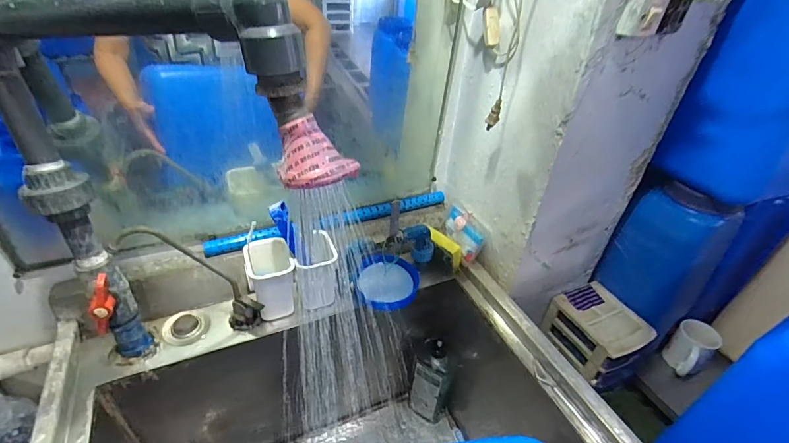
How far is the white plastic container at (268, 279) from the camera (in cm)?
67.9
